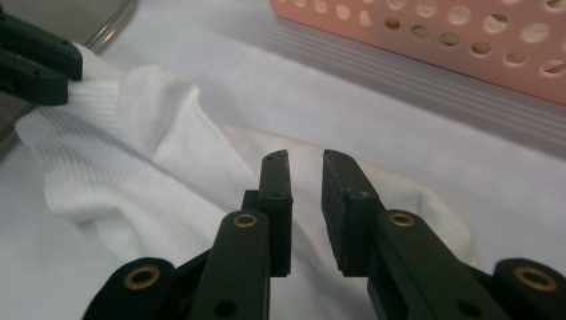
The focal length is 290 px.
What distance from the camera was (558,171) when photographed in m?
0.13

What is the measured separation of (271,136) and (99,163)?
0.353 ft

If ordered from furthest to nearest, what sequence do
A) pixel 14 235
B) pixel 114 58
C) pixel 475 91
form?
pixel 114 58, pixel 14 235, pixel 475 91

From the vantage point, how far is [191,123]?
15.4 centimetres

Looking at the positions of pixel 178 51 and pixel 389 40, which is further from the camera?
pixel 178 51

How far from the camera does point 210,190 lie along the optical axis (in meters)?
0.15

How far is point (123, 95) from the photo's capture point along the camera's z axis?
162 mm

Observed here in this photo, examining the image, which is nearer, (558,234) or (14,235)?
(558,234)

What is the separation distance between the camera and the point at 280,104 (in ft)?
0.59

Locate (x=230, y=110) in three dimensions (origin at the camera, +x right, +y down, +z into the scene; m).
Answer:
(-0.033, -0.032, 0.185)

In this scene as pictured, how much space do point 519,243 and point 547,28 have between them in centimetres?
9.1

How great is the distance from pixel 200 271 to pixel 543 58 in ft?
0.54

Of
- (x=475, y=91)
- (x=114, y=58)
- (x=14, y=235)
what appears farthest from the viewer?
(x=114, y=58)

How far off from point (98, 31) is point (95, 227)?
170mm

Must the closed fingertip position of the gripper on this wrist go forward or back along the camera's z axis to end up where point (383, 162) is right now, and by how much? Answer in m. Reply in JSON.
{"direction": "forward", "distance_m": 0.040}

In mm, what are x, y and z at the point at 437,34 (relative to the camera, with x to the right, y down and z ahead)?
(79, -65, 147)

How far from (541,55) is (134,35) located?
0.26m

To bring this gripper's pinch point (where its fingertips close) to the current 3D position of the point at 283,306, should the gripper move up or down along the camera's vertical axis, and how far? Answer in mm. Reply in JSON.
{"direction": "down", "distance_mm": 60}

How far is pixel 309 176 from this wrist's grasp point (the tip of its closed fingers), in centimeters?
3.8

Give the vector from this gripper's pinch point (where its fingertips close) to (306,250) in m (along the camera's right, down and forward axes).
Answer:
(0.002, 0.033, 0.021)

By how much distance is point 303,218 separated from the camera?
0.14 meters

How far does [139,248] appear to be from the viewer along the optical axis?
149mm

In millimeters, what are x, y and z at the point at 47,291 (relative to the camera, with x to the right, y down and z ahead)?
(-130, 73, 159)

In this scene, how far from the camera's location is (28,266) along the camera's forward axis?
0.17m

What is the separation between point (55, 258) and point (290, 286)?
5.46 inches

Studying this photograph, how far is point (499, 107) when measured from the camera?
0.15 metres

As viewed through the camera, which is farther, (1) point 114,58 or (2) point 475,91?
(1) point 114,58
